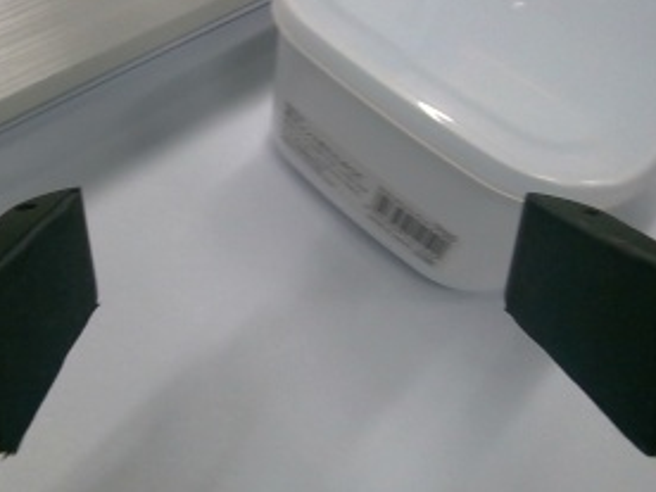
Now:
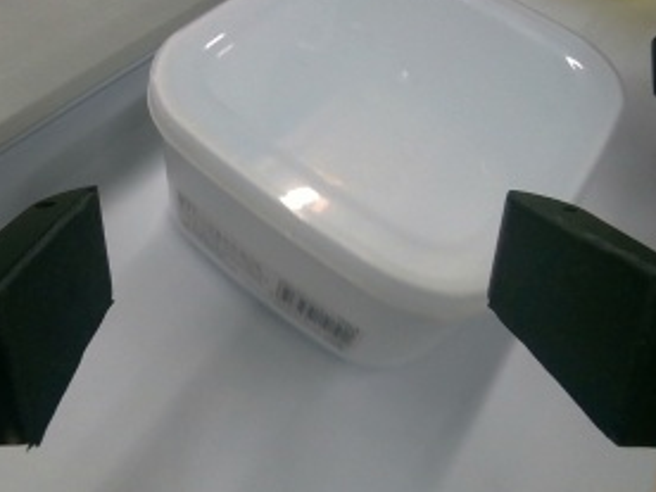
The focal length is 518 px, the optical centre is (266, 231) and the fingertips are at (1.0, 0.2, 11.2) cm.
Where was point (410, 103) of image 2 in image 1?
[524, 31]
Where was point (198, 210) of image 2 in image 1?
[304, 118]
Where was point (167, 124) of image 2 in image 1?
[288, 22]
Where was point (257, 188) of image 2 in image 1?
[374, 78]
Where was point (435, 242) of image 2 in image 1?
[547, 139]
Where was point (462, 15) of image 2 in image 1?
out of view
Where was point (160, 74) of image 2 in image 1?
out of view
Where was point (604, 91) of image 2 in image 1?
out of view
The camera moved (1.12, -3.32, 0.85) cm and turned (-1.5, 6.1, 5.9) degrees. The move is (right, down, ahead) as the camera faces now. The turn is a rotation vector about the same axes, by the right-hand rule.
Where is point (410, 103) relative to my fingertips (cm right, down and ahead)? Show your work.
In image 1: (524, 31)
Lens distortion: small
Corrected for the turn = (524, 31) rotated by (1.5, -6.1, -5.9) degrees = (439, 2)
Disparity in y = 2 − 103 = -101 px
Pixels from centre = 2 − 231 = -229 px
Depth = (focal length × move down − pixels from centre × move ahead) ÷ disparity = (518 × (-3.32) − (-229) × 0.85) ÷ (-101) = (-1719.76 − (-194.65)) ÷ (-101) = -1525.11 ÷ (-101) = 15.1 cm
Right of the camera = (x − centre x) × depth ÷ focal length = (410 − 266) × 15.1 ÷ 518 = 4.2 cm
Down from the camera = (y − centre y) × depth ÷ focal length = (103 − 231) × 15.1 ÷ 518 = -3.7 cm
Offset = (right, down, depth) − fingertips = (4.2, -3.7, 15.1) − (1.0, 0.2, 11.2) = (3.2, -3.9, 3.9) cm
Between the fingers? no
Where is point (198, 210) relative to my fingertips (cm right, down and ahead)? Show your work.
In image 1: (304, 118)
Lens distortion: small
Corrected for the turn = (304, 118) rotated by (1.5, -6.1, -5.9) degrees = (236, 103)
Disparity in y = 103 − 210 = -107 px
Pixels from centre = 103 − 231 = -128 px
Depth = (focal length × move down − pixels from centre × move ahead) ÷ disparity = (518 × (-3.32) − (-128) × 0.85) ÷ (-107) = (-1719.76 − (-108.8)) ÷ (-107) = -1610.96 ÷ (-107) = 15.1 cm
Right of the camera = (x − centre x) × depth ÷ focal length = (198 − 266) × 15.1 ÷ 518 = -2.0 cm
Down from the camera = (y − centre y) × depth ÷ focal length = (210 − 231) × 15.1 ÷ 518 = -0.6 cm
Offset = (right, down, depth) − fingertips = (-2.0, -0.6, 15.1) − (1.0, 0.2, 11.2) = (-3.0, -0.8, 3.9) cm
Between the fingers? no
